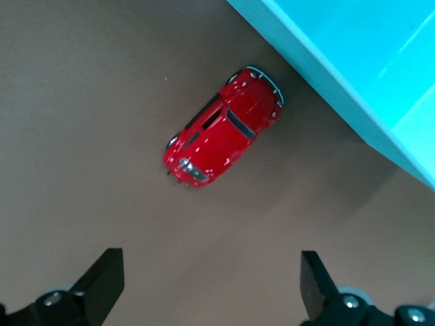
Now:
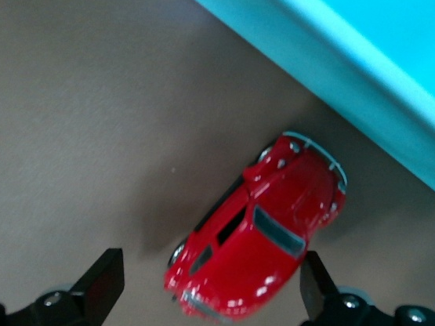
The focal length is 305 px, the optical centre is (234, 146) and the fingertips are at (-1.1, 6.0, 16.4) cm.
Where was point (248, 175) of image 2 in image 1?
[222, 91]
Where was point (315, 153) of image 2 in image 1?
[265, 81]
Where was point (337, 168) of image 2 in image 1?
[278, 92]
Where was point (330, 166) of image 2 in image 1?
[274, 91]
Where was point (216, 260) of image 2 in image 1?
[202, 139]
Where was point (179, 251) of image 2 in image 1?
[174, 140]
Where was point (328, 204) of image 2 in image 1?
[270, 113]
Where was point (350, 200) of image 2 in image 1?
[285, 115]
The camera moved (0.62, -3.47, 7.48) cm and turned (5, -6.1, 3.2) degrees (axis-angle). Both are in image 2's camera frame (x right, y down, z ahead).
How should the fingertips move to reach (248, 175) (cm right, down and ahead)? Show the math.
Match in image 1: (222, 91)
Lens distortion: small
With the camera's turn undone = (222, 91) rotated by (-5, 6.1, -3.2) degrees = (252, 118)
Parallax in y = 118 - 175 = -57 px
Pixels from centre = 118 - 146 = -28 px
Depth = (focal length * move down - pixels from centre * move ahead) / parallax = (305 * (-3.47) - (-28) * 7.48) / (-57) = (-1058.35 - (-209.44)) / (-57) = -848.91 / (-57) = 14.9 cm
Right of the camera = (x - centre x) * depth / focal length = (248 - 234) * 14.9 / 305 = 0.7 cm
Down from the camera = (y - centre y) * depth / focal length = (175 - 146) * 14.9 / 305 = 1.4 cm
Offset = (right, down, depth) - fingertips = (0.7, 1.4, 14.9) - (-1.1, 6.0, 16.4) = (1.8, -4.6, -1.5) cm
Would closing now pinch that exact spot? no
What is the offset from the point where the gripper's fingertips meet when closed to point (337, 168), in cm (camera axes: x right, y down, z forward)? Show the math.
Match in image 1: (278, 92)
Lens distortion: small
With the camera's turn undone = (278, 92) rotated by (-5, 6.1, -3.2) degrees = (309, 115)
Parallax in y = 115 - 168 = -53 px
Pixels from centre = 115 - 146 = -31 px
Depth = (focal length * move down - pixels from centre * move ahead) / parallax = (305 * (-3.47) - (-31) * 7.48) / (-53) = (-1058.35 - (-231.88)) / (-53) = -826.47 / (-53) = 15.6 cm
Right of the camera = (x - centre x) * depth / focal length = (337 - 234) * 15.6 / 305 = 5.3 cm
Down from the camera = (y - centre y) * depth / focal length = (168 - 146) * 15.6 / 305 = 1.1 cm
Offset = (right, down, depth) - fingertips = (5.3, 1.1, 15.6) - (-1.1, 6.0, 16.4) = (6.4, -4.9, -0.8) cm
Would closing now pinch that exact spot? no
